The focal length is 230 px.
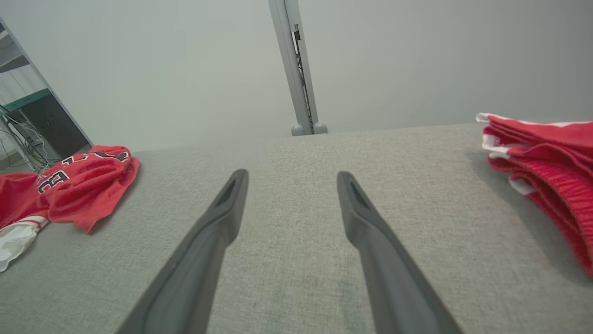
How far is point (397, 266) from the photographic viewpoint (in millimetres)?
64

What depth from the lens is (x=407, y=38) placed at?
0.493 m

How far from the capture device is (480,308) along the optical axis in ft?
0.416

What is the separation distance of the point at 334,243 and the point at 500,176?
0.169m

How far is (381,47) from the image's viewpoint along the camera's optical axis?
20.31 inches

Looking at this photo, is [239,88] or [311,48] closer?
[311,48]

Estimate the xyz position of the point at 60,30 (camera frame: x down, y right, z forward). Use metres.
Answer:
(-0.441, -0.769, 0.694)

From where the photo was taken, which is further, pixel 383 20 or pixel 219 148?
pixel 383 20

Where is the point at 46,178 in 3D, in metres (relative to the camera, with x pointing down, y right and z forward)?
(0.021, -0.398, 0.345)

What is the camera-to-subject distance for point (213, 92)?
2.287 ft

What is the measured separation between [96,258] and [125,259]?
0.043 metres

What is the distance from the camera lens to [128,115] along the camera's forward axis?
0.847m

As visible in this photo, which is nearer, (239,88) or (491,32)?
(491,32)

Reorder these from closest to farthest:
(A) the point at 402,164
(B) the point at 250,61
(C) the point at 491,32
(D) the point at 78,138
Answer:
(A) the point at 402,164
(C) the point at 491,32
(B) the point at 250,61
(D) the point at 78,138

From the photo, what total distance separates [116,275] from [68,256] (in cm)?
9.6

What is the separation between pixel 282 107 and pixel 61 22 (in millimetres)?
766

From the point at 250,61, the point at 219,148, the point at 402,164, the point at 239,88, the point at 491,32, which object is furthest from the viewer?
the point at 239,88

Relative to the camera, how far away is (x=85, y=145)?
6.146 ft

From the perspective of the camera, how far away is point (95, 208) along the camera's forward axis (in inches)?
11.29

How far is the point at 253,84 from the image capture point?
2.132 feet

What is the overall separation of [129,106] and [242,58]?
1.697ft

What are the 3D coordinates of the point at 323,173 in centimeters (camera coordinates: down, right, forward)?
(0.9, 3.3, 26.6)

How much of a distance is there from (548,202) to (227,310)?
24.7cm
